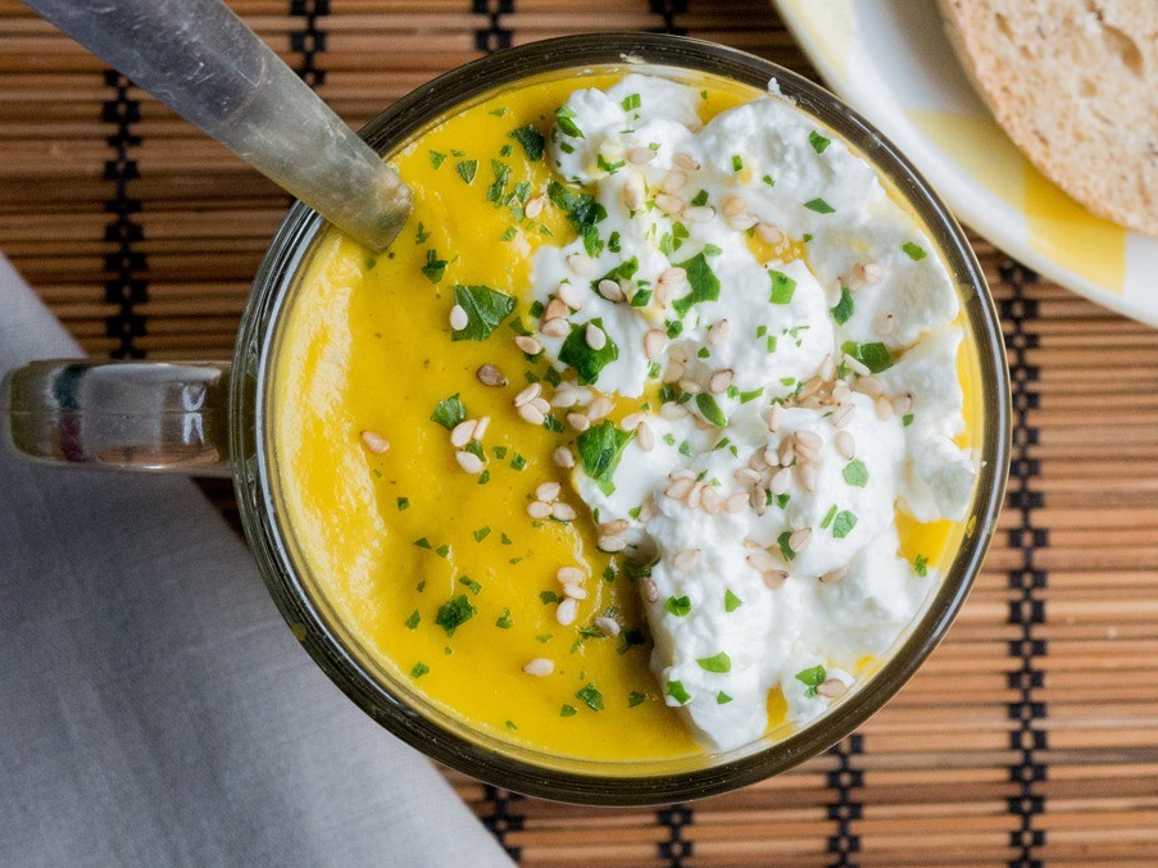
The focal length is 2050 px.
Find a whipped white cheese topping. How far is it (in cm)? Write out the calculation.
Pixel: (752, 392)
Edge pixels: (682, 86), (814, 710)
Span in pixels = sqrt((814 - 682)^2 + (710 - 86)^2) = 638 px
Actual span: about 7.6 cm
Distance from the camera = focal length * actual span / span in pixels = 2050 * 7.6 / 638 = 24.4 cm
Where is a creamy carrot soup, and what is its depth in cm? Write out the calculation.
Pixel: (630, 421)
Edge pixels: (295, 531), (959, 305)
Span in pixels = sqrt((959 - 295)^2 + (531 - 305)^2) = 701 px
Actual span: about 8.4 cm
Distance from the camera = focal length * actual span / span in pixels = 2050 * 8.4 / 701 = 24.6 cm
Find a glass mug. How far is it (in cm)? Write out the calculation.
Pixel: (241, 435)
Edge pixels: (10, 435), (1003, 442)
Span in pixels = sqrt((1003 - 10)^2 + (442 - 435)^2) = 993 px
Actual span: about 12.2 cm
Distance from the camera = focal length * actual span / span in pixels = 2050 * 12.2 / 993 = 25.2 cm
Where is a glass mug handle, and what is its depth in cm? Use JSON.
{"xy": [121, 413], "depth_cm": 24.7}
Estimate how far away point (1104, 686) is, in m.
0.310
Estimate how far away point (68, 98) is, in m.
0.301
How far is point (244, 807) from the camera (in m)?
0.291
